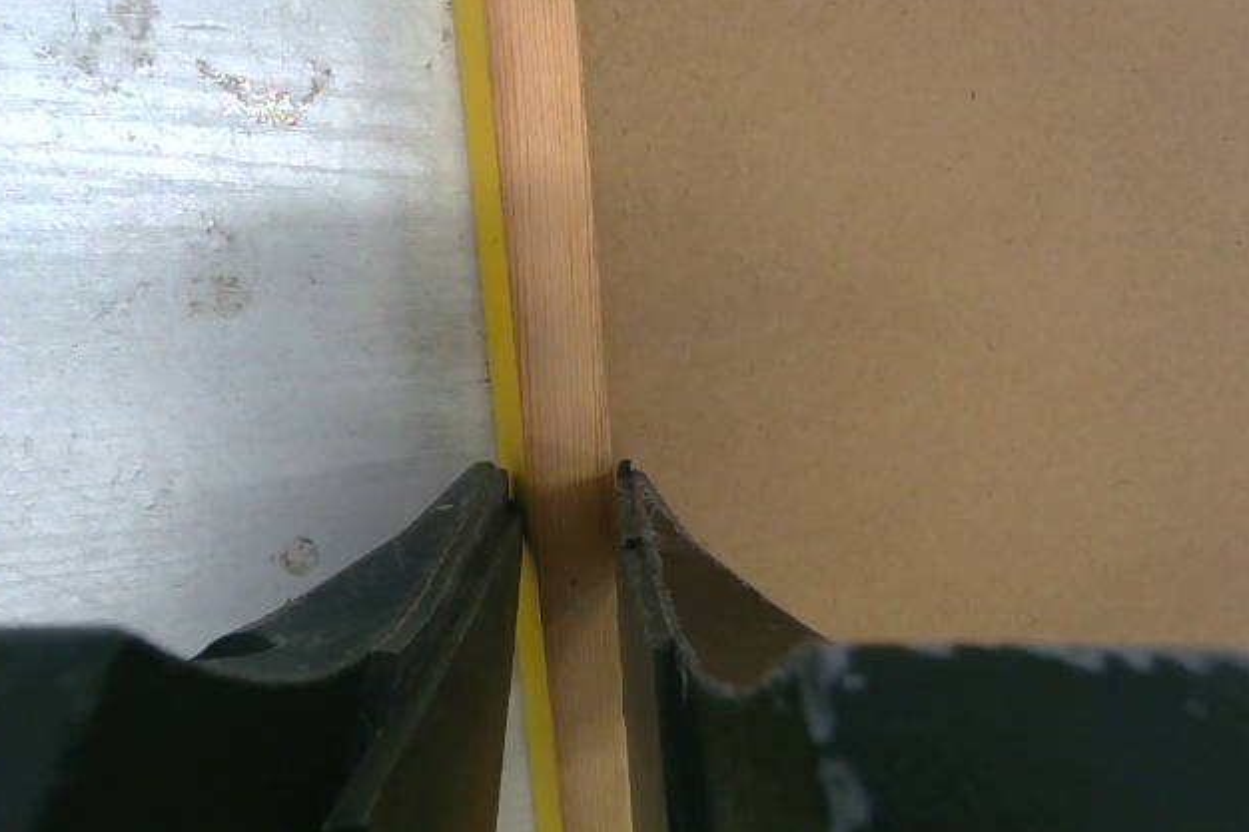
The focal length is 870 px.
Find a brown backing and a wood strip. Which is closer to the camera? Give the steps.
Brown backing: pixel (1016, 140), depth ≈ 17.4 cm
Wood strip: pixel (535, 70), depth ≈ 13.5 cm
Compare the depths: 13.5 < 17.4
Closer: wood strip
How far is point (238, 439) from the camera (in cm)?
14.2
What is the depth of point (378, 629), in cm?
7.8
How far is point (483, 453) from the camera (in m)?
0.16
